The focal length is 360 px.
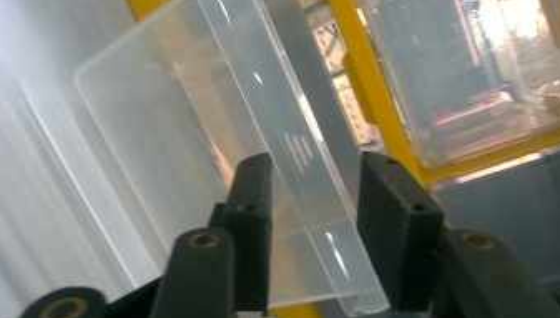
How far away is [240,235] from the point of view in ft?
0.250

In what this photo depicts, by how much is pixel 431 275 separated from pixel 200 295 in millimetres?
48

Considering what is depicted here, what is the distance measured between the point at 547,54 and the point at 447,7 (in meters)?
0.053

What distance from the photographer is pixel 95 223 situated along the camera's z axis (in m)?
0.150

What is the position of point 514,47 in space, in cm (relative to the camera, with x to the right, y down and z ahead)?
(11.9, -5.6, 18.2)

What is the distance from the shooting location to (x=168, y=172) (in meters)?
0.178

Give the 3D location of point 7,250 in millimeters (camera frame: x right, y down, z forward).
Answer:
(-89, 30, 118)

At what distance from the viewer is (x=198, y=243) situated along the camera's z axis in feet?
0.229

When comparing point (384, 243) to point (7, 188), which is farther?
point (7, 188)

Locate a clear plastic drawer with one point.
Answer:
[206,119]

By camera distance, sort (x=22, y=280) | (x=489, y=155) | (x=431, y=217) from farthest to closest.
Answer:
1. (x=489, y=155)
2. (x=22, y=280)
3. (x=431, y=217)

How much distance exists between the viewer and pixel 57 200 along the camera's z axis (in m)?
0.138

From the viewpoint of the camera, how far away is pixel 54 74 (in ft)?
0.515

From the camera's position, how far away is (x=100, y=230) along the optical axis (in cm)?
15.1

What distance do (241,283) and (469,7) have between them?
0.184m

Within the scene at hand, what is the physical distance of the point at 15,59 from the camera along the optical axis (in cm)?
14.4

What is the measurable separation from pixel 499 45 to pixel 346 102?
0.270 ft

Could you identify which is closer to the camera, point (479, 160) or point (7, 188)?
point (7, 188)
